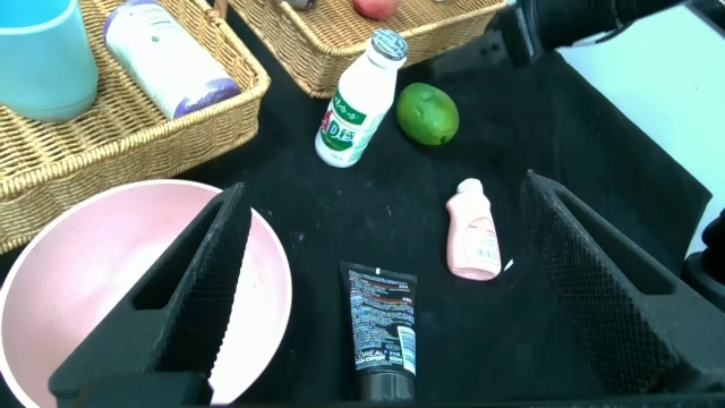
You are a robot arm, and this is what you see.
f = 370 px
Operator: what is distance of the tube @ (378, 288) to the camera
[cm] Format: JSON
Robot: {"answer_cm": 32.0}
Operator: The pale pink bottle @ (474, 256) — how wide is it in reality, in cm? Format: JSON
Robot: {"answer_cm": 5.0}
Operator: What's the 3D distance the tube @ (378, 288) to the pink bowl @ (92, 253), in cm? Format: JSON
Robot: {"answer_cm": 21.3}
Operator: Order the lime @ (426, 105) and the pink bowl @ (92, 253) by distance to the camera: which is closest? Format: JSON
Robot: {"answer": "pink bowl"}
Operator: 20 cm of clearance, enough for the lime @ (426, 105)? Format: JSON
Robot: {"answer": true}
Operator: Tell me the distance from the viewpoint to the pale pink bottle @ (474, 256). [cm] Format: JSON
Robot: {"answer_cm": 35.5}
